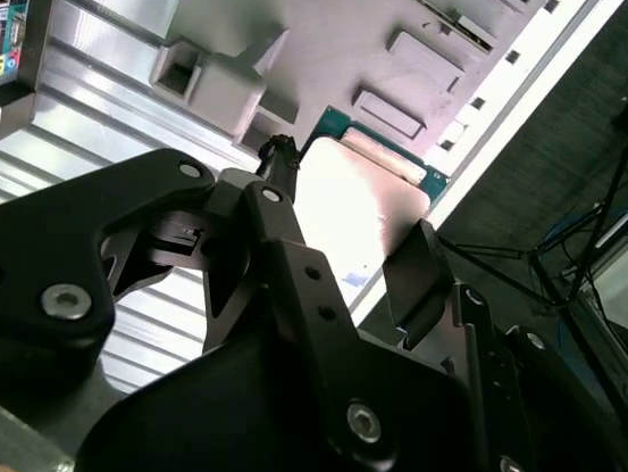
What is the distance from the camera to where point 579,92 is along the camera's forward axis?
44.77 inches

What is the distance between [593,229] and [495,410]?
125.7cm

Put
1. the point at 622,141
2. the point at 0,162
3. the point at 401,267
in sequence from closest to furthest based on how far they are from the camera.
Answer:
1. the point at 401,267
2. the point at 0,162
3. the point at 622,141

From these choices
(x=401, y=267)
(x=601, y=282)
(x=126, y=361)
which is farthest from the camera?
(x=601, y=282)

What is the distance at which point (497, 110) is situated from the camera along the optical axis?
1.144 ft

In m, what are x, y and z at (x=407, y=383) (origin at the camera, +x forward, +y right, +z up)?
(0.083, 0.017, -0.027)

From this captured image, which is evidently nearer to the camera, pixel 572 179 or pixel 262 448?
pixel 262 448

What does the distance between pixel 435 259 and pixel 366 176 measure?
32 millimetres

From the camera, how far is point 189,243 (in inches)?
4.17

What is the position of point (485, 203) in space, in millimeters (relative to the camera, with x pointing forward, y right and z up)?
(1325, 508, 98)

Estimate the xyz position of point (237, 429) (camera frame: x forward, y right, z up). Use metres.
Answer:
(0.063, -0.011, -0.027)

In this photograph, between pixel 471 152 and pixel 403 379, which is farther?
pixel 471 152

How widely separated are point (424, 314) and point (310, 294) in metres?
0.059

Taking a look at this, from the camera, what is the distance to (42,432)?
57 mm

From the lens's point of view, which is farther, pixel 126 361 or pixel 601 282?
pixel 601 282

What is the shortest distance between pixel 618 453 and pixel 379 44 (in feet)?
0.971

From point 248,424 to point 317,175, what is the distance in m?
0.087

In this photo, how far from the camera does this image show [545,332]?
156.1 centimetres

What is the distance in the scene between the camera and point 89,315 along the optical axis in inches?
2.51

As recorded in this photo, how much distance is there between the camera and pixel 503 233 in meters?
1.381

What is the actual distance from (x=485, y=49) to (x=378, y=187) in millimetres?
216

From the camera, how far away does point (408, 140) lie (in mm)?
349

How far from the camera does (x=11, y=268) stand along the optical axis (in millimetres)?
64
